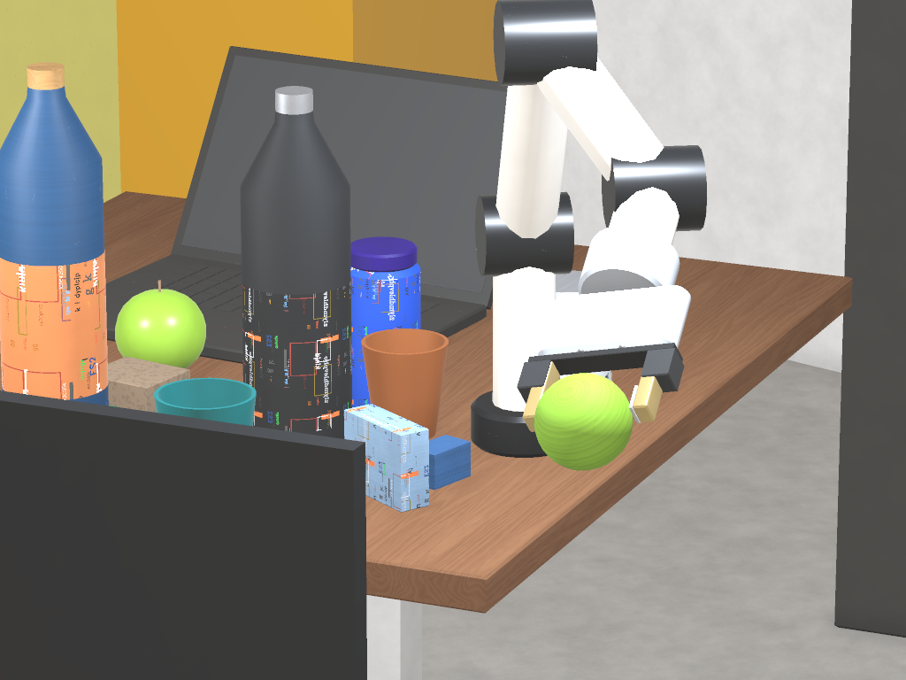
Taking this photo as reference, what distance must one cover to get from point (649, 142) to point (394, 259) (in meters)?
0.32

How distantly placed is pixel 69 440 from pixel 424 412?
1.793 feet

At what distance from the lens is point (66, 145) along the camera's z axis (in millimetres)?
3412

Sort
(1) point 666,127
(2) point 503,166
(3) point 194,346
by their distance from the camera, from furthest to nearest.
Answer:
1. (1) point 666,127
2. (3) point 194,346
3. (2) point 503,166

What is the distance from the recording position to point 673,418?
3.54 meters

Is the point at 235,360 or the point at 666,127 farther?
the point at 666,127

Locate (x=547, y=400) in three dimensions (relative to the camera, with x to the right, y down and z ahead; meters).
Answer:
(0.070, 0.045, 3.111)

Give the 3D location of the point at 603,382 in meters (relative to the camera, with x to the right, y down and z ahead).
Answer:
(0.111, 0.031, 3.112)

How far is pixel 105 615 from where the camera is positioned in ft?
9.90

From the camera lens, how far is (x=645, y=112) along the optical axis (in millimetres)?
6687

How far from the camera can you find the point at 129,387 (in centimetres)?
352.5

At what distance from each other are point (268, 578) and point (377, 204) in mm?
985

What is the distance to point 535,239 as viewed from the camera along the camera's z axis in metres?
3.40

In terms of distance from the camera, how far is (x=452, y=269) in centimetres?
383.9

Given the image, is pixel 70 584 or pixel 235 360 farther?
pixel 235 360

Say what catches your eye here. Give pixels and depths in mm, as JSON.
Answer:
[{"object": "bottle", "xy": [296, 275], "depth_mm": 3344}, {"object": "cup", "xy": [406, 373], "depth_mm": 3454}]

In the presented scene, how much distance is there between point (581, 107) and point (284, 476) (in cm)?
48.1

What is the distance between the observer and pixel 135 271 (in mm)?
3918
